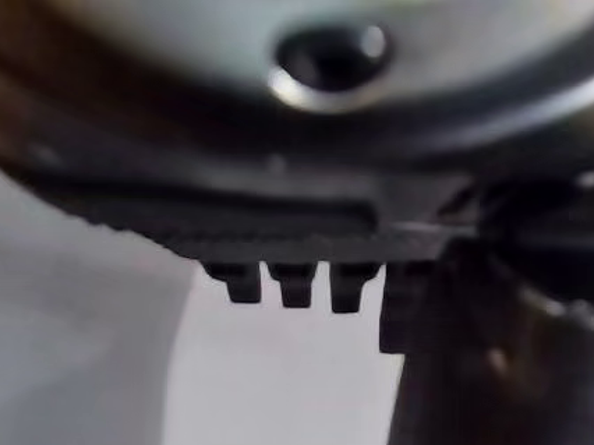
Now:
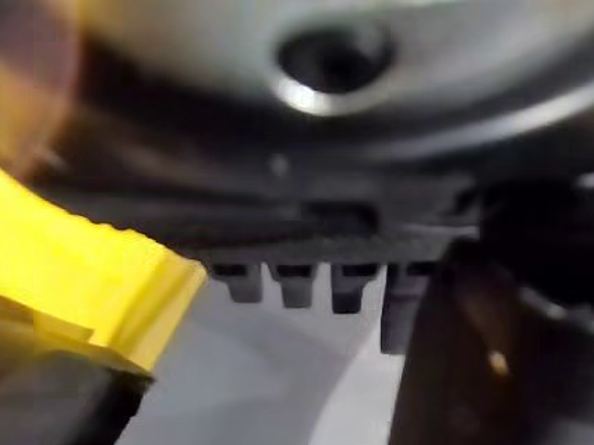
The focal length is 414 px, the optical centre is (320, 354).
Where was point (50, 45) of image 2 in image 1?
moved
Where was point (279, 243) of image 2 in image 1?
on the gripper
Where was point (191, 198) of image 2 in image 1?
on the gripper
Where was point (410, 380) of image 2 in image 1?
on the gripper
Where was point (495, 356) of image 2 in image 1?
on the gripper
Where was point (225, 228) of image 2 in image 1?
on the gripper
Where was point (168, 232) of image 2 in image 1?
on the gripper
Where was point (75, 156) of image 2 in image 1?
on the gripper
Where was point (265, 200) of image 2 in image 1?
on the gripper
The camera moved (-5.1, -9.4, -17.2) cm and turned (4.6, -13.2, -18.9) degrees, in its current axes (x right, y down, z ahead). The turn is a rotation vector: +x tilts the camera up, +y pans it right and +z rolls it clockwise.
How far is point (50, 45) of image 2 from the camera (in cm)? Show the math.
Same point in image 1: it moved, so can't triangulate
Depth by eye ≈ 4.1 cm
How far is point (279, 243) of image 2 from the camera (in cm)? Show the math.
Same point in image 1: it moves with the camera, so can't triangulate
Depth by eye ≈ 6.7 cm
